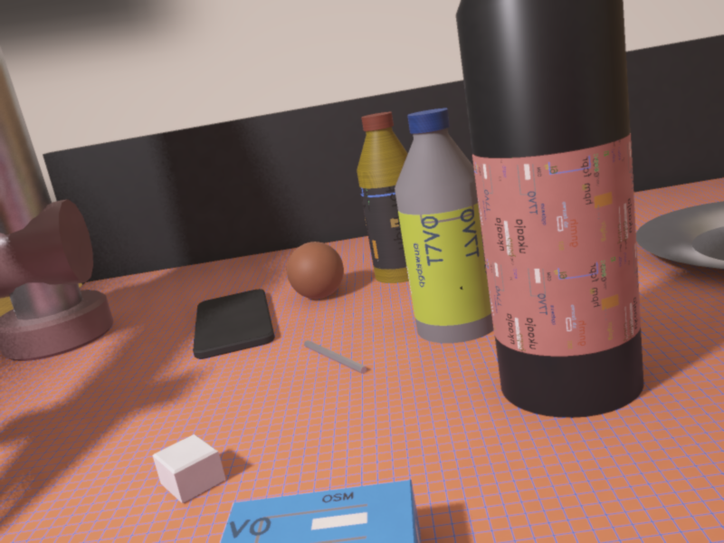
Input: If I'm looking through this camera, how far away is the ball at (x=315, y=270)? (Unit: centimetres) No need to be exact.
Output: 65 centimetres
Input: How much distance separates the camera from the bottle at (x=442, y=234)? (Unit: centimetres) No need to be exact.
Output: 50 centimetres
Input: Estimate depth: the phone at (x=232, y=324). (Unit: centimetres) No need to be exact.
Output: 63 centimetres
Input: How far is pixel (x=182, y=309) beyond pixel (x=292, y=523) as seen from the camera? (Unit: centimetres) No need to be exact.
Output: 43 centimetres
